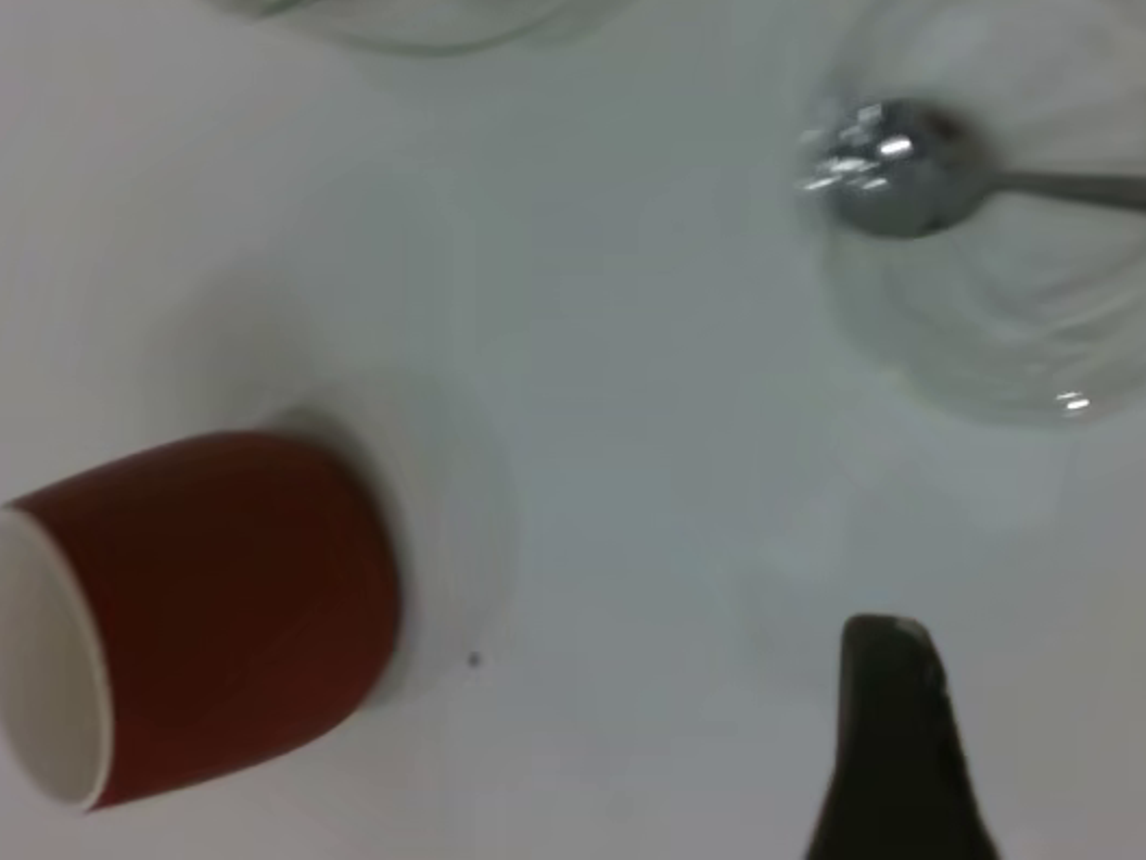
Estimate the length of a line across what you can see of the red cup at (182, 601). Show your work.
True size ≈ 8.8 cm
Edges: (135, 458), (238, 767)
Size in the image = √((238 - 135)² + (767 - 458)²) = 326 px
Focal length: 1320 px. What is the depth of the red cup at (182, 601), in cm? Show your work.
Depth = focal length × true size / size in the image = 1320 × 8.8 / 326 = 35.6 cm
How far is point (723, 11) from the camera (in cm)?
28.6
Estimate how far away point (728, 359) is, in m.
0.30
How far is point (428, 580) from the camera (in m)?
0.38
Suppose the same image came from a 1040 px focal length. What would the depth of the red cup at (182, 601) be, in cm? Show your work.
Depth = focal length × true size / size in the image = 1040 × 8.8 / 326 = 28.1 cm
